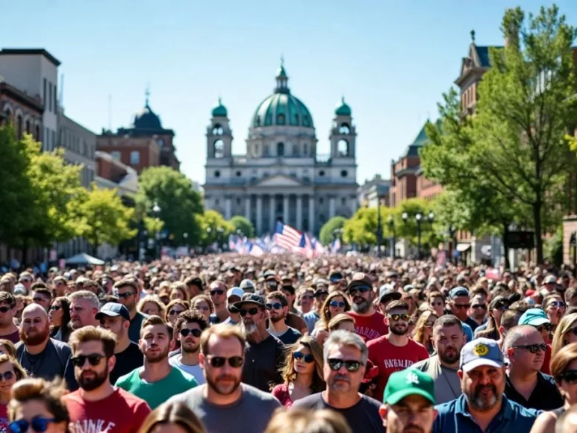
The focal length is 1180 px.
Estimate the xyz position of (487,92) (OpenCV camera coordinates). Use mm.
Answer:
(8220, -5115, 48989)

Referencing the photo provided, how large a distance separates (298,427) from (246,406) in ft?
8.43

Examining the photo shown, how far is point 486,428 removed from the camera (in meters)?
6.81

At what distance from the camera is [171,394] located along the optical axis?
8.35 meters

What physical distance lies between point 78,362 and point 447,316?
11.5 feet

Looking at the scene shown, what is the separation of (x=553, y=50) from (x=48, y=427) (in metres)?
43.6

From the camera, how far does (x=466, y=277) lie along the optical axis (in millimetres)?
28215

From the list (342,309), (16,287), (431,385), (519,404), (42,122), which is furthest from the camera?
(42,122)

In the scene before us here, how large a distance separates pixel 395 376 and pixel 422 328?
245 inches

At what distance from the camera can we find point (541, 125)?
4852 cm

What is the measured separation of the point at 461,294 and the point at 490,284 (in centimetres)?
887

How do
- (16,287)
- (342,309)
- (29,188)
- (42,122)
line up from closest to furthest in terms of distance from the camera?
(342,309) → (16,287) → (29,188) → (42,122)

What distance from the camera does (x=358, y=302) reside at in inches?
490

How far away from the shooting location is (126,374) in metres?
9.74

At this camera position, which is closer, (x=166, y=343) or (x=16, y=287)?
(x=166, y=343)

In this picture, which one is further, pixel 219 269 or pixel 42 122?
pixel 42 122

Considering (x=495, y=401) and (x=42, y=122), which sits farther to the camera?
(x=42, y=122)

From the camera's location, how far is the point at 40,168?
5276cm

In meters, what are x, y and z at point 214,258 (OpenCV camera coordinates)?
(-3.83, 2.19, 61.20)

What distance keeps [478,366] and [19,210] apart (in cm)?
4119

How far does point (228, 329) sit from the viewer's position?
691 cm

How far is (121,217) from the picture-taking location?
73.4 metres

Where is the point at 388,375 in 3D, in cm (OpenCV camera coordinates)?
(84, 133, 987)
